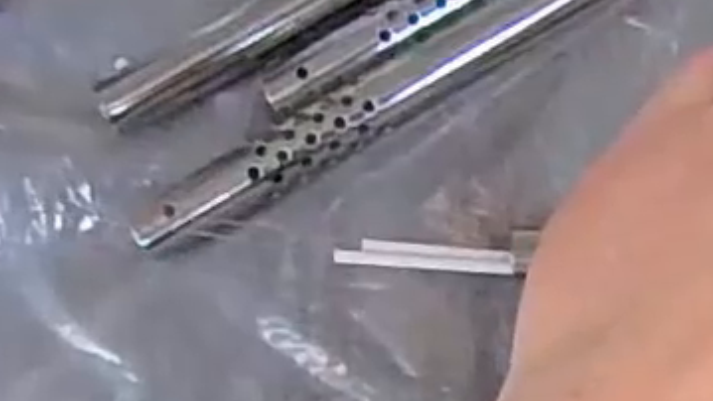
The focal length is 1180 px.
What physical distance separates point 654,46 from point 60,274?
0.122 meters

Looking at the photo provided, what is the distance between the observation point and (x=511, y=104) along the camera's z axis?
8.78 inches

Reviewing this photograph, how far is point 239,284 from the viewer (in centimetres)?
22.0

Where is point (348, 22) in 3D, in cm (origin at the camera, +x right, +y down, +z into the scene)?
(-0.1, -3.5, 23.1)

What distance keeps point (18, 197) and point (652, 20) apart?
126mm

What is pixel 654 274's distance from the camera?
17.1cm

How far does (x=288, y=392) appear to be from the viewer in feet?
0.716

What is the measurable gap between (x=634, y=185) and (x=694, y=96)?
0.85 inches

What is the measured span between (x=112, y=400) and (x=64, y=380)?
0.012 meters

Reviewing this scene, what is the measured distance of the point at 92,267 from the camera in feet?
0.767

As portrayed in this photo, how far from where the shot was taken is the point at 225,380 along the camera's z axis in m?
0.219

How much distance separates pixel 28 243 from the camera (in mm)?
237

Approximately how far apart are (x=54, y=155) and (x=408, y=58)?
71 mm

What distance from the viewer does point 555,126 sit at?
22.2 centimetres

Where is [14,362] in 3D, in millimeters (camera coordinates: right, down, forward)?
(-64, 31, 233)

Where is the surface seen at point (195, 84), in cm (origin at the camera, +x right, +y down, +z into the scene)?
(-3.1, -2.3, 23.6)

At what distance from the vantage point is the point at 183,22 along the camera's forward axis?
0.794 feet
